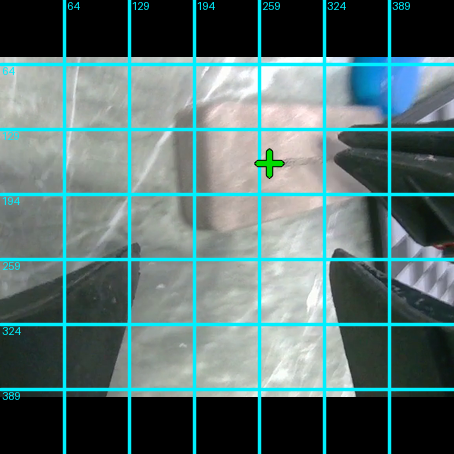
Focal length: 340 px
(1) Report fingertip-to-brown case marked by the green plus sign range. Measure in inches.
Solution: ~2.4 inches
